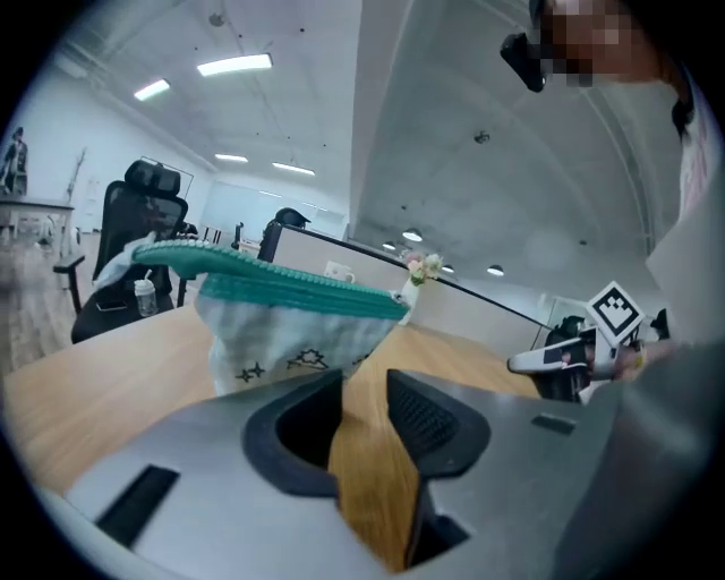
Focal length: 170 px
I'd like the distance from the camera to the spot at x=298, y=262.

70.2 centimeters

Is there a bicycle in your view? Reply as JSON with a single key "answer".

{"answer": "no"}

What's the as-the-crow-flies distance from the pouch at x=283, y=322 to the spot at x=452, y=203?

474.3 centimeters

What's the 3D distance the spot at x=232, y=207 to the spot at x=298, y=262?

573.0 centimeters

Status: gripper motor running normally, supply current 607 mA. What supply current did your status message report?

607 mA

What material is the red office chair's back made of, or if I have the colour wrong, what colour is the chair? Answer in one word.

Black

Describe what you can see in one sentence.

A zippered fabric pouch is in front of my gripper over a wooden desk in a bright office, with an office chair to the left, flowers by a partition, and a person on the right holding another gripper-like device.

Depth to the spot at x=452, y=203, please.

368.5 centimeters

